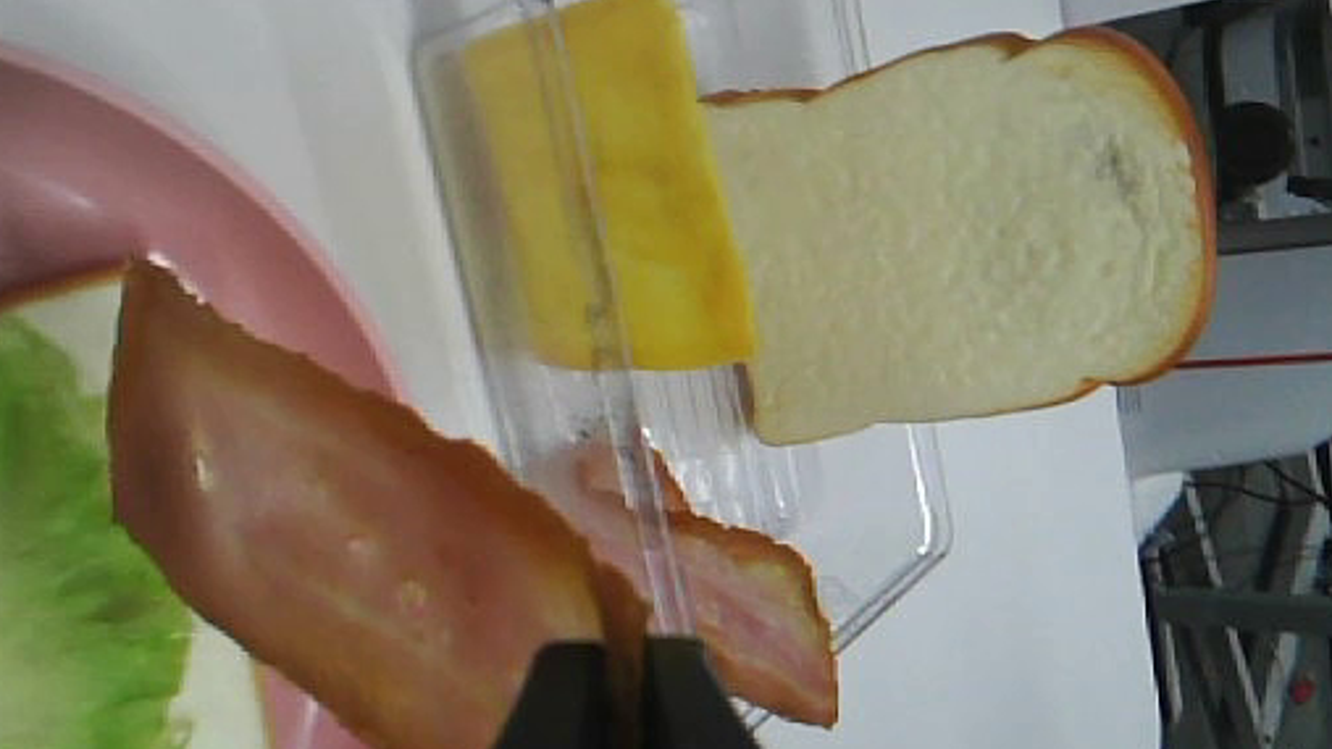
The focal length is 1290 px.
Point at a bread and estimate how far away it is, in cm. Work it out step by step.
Position in the image: (976, 224)
Edges: (942, 47), (999, 410)
Size in pixels = √((999 - 942)² + (410 - 47)²) = 367 px
Real size ≈ 9.9 cm
Distance = focal length × real size / size in pixels = 1290 × 9.9 / 367 = 34.8 cm
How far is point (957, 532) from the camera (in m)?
0.522
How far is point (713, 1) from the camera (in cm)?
39.5
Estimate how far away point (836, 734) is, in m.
0.448
